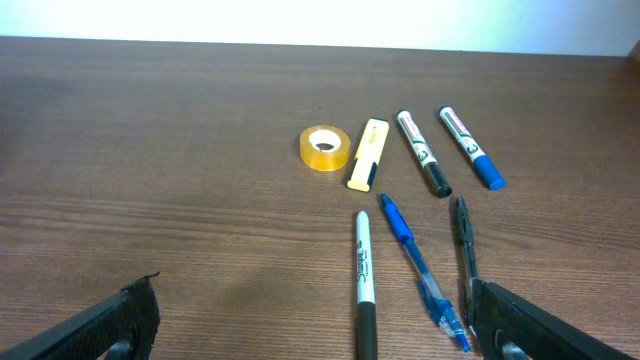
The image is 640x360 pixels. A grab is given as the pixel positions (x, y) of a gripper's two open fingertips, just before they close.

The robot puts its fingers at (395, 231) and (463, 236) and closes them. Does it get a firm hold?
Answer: No

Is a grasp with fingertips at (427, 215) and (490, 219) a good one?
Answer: Yes

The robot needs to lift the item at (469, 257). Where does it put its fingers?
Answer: [[445, 234], [483, 240]]

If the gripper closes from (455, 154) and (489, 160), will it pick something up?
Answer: Yes

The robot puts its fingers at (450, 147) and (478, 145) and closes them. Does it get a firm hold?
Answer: Yes

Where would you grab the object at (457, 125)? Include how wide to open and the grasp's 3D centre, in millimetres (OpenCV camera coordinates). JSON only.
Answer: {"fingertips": [[446, 148], [479, 141]], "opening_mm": 46, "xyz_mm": [167, -39, 371]}

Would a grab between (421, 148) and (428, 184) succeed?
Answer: No

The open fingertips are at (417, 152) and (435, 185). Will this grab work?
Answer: No

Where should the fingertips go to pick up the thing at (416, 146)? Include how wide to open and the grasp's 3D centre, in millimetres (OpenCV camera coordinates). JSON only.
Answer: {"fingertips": [[402, 153], [433, 151]], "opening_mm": 36, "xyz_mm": [112, -30, 360]}

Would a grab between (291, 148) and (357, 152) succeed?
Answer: Yes

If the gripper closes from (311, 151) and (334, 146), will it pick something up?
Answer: No

